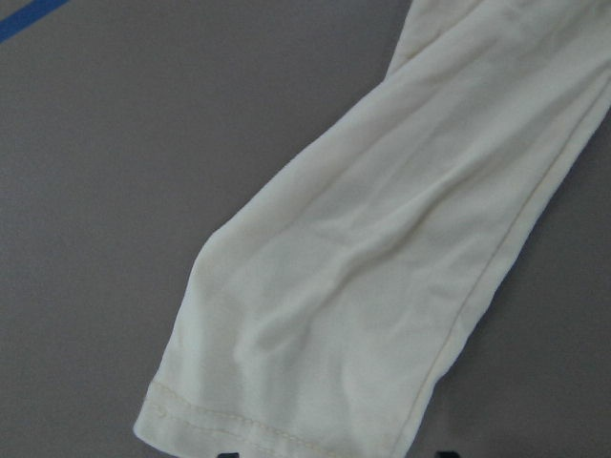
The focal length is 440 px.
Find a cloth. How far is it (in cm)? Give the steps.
Position in the image: (347, 285)
Endpoints: (284, 167), (495, 290)
Size in the image = sqrt((495 - 284)^2 + (290 - 167)^2) = 244 px
Physical size ≈ 9.2 cm
Distance = focal length * physical size / size in the image = 440 * 9.2 / 244 = 16.6 cm
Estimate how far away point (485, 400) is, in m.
0.17
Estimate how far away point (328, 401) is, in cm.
16.7
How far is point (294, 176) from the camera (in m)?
0.17
